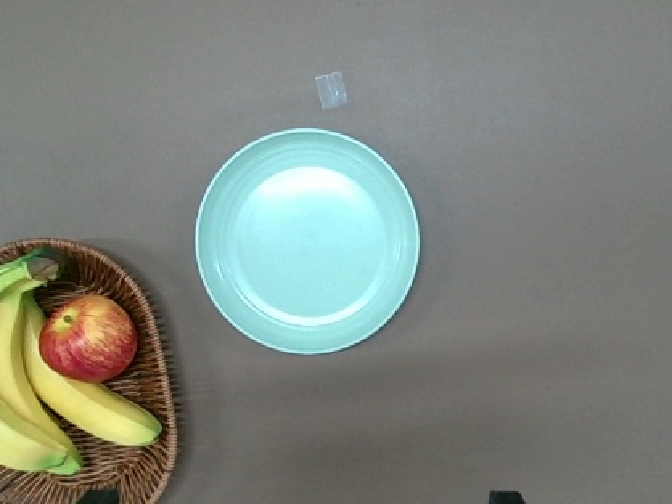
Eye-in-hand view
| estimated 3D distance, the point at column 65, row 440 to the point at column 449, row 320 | 35.7 centimeters. |
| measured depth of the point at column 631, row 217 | 55.0 centimeters. |
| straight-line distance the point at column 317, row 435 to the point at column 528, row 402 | 19.7 centimeters. |
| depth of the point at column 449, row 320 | 56.6 centimeters. |
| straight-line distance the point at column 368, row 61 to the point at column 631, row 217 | 27.2 centimeters. |
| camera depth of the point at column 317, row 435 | 58.1 centimeters. |
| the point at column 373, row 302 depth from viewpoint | 55.6 centimeters. |
